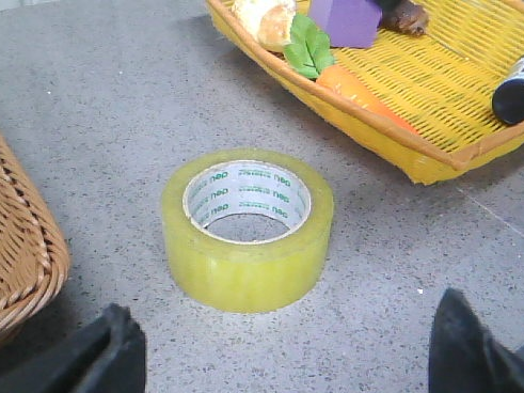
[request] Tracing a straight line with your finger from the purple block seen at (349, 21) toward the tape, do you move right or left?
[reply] Left.
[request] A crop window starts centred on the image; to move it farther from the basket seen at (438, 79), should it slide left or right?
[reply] Left.
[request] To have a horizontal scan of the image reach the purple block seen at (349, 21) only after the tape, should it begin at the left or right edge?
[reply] Left.
